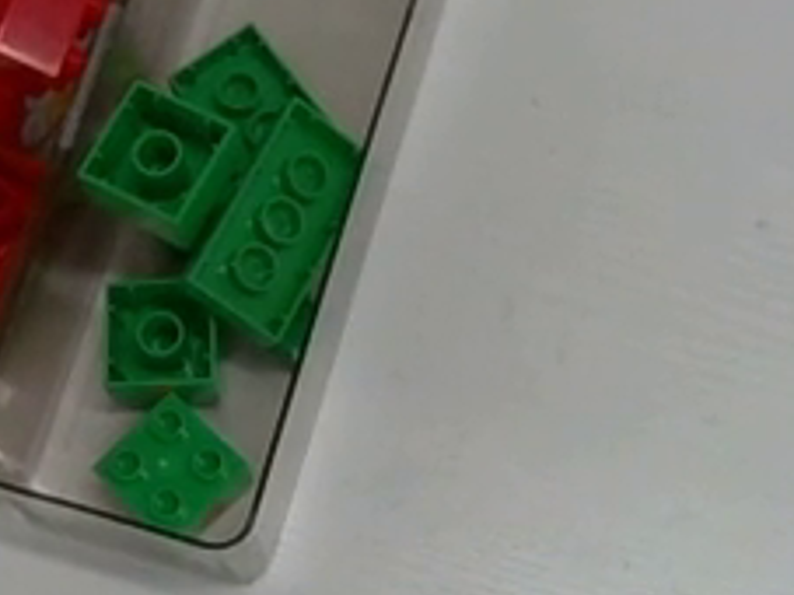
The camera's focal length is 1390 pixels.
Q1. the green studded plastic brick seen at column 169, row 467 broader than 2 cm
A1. yes

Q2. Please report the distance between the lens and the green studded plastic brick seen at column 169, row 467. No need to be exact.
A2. Roughly 38 cm from the viewpoint.

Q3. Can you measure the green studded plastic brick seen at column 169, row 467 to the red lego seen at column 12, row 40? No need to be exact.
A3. About 12 cm, straight-line.

